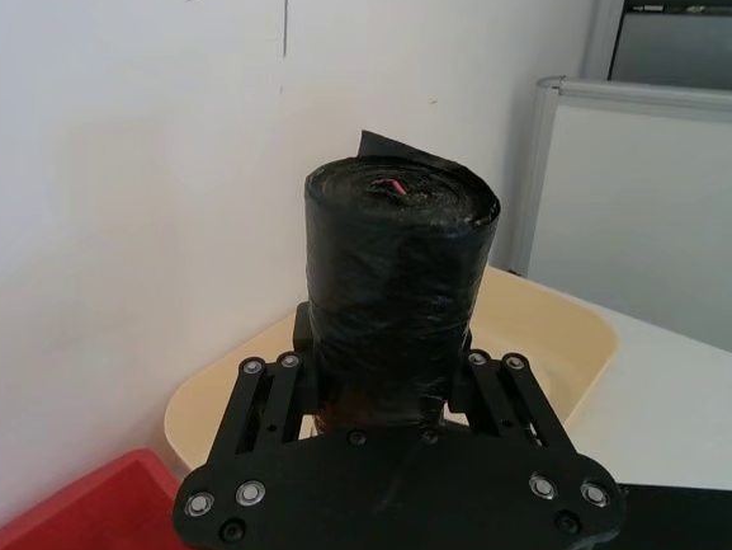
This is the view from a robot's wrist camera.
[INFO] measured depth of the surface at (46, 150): 0.28 m.
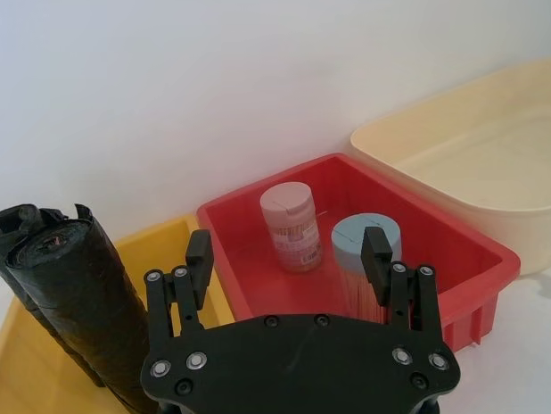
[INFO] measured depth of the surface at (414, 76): 0.48 m.
